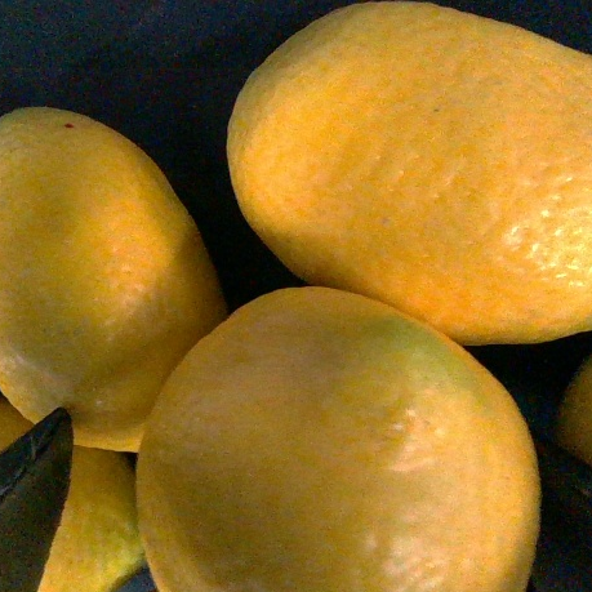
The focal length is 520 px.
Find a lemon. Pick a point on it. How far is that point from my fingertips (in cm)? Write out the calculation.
Where the fingertips would meet: at (279, 431), depth ≈ 10.0 cm
Lemon: at (342, 466), depth ≈ 6.1 cm
Ahead = object depth - fingertip depth = 6.1 - 10.0 = -3.9 cm
Right of the fingertips ≈ 0.4 cm
Down from the fingertips ≈ -0.5 cm
Straight-line distance = √(ahead² + right² + down²) = √((-3.9)² + 0.4² + (-0.5)²) = 4.0 cm
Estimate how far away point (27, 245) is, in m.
0.095
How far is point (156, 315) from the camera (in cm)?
9.7
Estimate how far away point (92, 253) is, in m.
0.094
